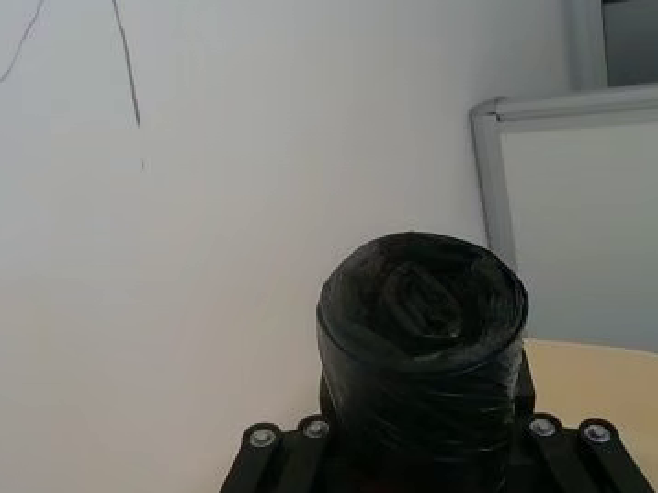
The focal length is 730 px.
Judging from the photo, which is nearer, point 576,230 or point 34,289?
point 34,289

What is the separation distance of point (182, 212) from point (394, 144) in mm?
239

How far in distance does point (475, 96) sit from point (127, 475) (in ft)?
1.66

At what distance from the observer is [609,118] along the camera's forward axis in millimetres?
675

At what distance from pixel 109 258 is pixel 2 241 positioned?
0.204ft

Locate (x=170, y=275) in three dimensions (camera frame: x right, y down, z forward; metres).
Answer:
(-0.096, 0.018, 0.456)

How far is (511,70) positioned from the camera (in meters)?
0.83

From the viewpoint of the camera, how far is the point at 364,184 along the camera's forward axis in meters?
0.60

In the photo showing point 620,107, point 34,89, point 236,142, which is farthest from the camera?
point 620,107

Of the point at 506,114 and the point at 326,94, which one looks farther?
the point at 506,114

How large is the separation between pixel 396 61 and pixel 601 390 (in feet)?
1.07

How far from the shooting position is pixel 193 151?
17.91 inches

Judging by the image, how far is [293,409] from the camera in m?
0.57

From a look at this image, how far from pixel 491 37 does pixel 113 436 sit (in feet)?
1.82

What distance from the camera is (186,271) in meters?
0.47

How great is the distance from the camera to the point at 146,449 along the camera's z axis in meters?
0.47

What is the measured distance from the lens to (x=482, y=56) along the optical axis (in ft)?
2.49

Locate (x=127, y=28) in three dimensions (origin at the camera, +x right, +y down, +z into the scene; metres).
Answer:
(-0.106, -0.115, 0.408)

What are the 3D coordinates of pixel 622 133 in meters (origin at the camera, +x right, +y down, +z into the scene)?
(0.279, -0.108, 0.674)

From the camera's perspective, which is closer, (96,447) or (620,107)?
(96,447)

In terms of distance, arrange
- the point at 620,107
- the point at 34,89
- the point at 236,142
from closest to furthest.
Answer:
1. the point at 34,89
2. the point at 236,142
3. the point at 620,107

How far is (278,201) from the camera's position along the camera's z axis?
0.52 metres

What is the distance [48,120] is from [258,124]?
15.1 cm
